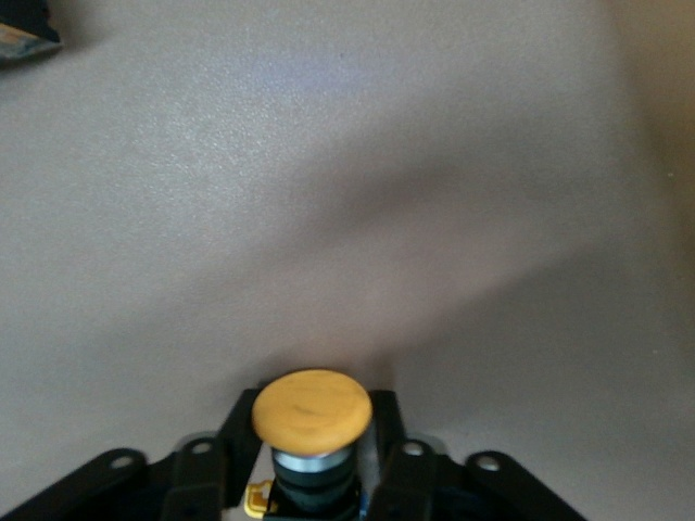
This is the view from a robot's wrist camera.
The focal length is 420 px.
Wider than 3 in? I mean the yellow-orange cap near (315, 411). Nope.
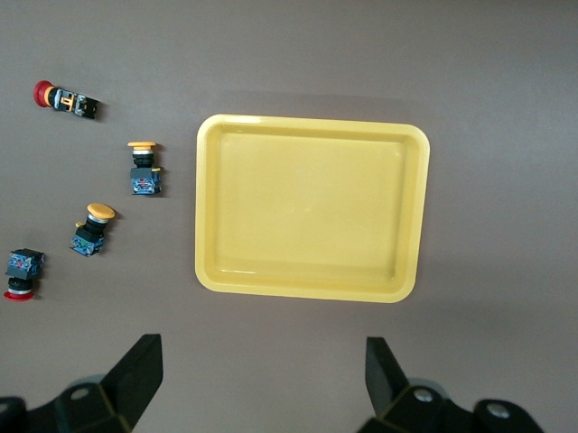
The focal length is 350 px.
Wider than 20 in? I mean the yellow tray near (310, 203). Nope.
